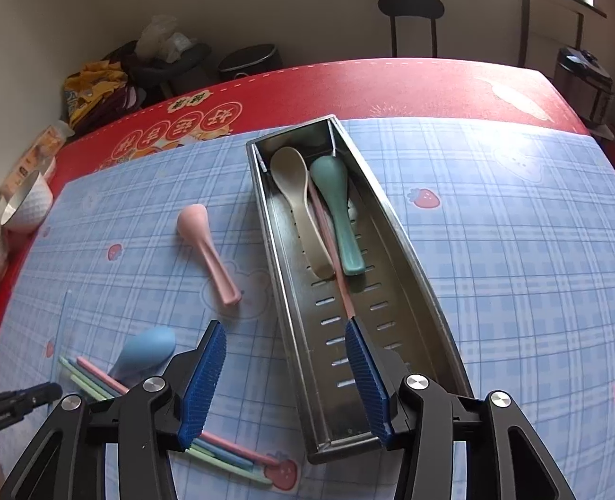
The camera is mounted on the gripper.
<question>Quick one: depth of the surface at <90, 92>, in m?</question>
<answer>0.679 m</answer>
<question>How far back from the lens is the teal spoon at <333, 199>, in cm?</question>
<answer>25.6 cm</answer>
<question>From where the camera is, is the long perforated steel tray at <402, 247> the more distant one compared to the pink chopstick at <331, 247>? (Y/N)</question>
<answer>N</answer>
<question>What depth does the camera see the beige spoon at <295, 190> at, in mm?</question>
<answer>265 mm</answer>
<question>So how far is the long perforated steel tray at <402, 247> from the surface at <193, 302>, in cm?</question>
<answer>17.9 cm</answer>
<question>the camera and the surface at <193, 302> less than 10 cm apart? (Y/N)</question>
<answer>N</answer>
